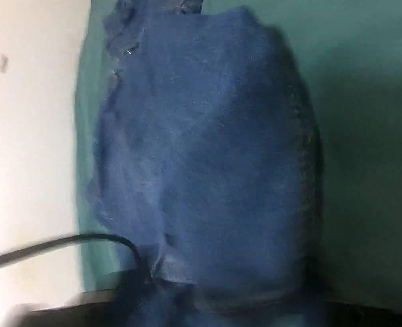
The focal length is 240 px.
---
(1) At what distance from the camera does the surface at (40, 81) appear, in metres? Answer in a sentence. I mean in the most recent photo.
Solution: The z-distance from the camera to the surface at (40, 81) is 0.938 metres.
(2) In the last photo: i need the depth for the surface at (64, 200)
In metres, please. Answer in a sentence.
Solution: Seen from the camera, the surface at (64, 200) lies at a depth of 0.983 metres.
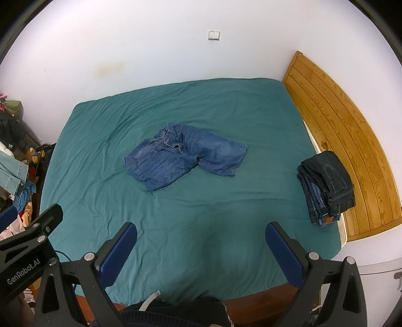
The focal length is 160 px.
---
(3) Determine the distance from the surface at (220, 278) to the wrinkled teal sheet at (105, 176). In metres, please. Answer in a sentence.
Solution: The surface at (220, 278) and the wrinkled teal sheet at (105, 176) are 0.736 metres apart.
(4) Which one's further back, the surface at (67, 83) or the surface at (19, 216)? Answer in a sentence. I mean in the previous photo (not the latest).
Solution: Seen from the camera, of the surface at (67, 83) and the surface at (19, 216) the further one is the surface at (67, 83).
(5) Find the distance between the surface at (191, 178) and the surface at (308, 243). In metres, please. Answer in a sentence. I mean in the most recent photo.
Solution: The vector from the surface at (191, 178) to the surface at (308, 243) has a length of 0.656 metres.
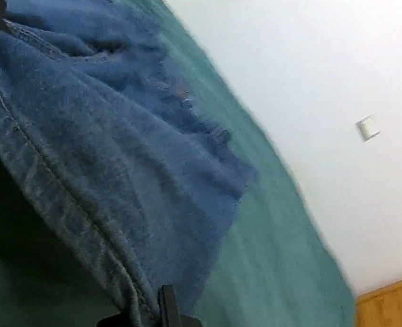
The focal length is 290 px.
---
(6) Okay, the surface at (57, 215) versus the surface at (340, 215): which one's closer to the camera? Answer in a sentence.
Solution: Of the surface at (57, 215) and the surface at (340, 215), the lower depth value goes to the surface at (57, 215).
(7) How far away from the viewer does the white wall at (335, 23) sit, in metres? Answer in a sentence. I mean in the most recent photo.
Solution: From where the picture was taken, the white wall at (335, 23) is about 0.958 metres away.
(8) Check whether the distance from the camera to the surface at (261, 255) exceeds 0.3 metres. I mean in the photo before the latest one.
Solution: yes
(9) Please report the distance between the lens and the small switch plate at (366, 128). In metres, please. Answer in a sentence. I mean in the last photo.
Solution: The depth at the small switch plate at (366, 128) is 1.062 metres.
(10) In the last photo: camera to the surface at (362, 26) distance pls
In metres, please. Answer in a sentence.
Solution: The distance between the lens and the surface at (362, 26) is 0.935 metres.
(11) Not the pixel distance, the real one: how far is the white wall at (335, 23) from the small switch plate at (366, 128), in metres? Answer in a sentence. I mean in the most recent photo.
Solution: The distance separating the white wall at (335, 23) and the small switch plate at (366, 128) is roughly 0.428 metres.
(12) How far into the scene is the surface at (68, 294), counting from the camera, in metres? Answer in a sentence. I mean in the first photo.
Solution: In camera coordinates, the surface at (68, 294) has a depth of 0.935 metres.
